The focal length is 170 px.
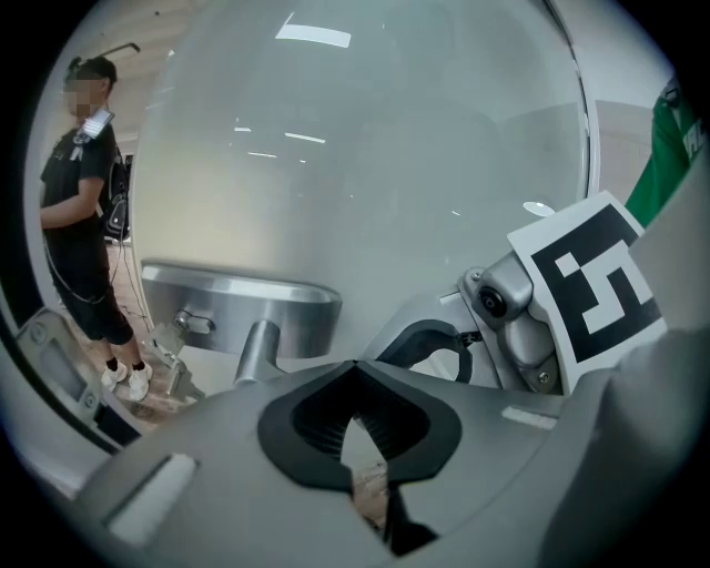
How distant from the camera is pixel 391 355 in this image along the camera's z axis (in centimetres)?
11.4

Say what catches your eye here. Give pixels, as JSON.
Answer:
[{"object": "frosted glass door", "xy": [366, 166]}, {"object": "standing person", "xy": [83, 210]}, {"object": "door handle", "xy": [239, 298]}]

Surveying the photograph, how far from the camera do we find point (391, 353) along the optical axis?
0.113 meters

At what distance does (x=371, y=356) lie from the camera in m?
0.118

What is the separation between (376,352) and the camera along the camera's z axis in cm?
11.7
